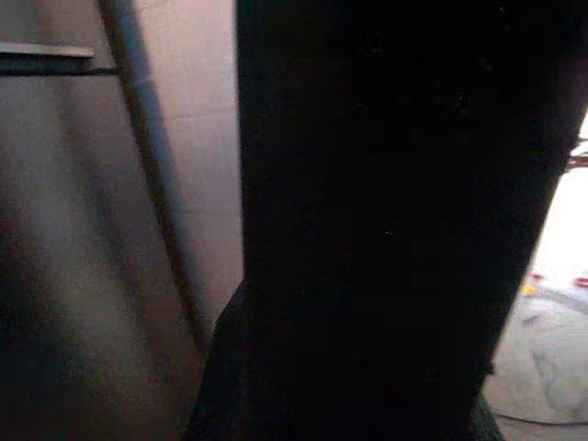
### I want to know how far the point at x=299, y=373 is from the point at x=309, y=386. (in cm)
0.3

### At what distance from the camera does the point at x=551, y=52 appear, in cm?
4.5

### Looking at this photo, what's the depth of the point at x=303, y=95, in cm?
4.9

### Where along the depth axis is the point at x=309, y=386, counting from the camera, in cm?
6.2

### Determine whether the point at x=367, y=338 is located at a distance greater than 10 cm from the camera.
No

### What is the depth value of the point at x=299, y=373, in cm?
6.1

